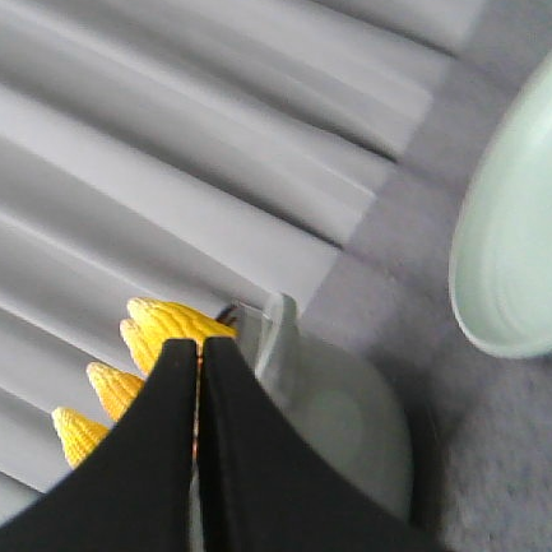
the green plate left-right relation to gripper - Right
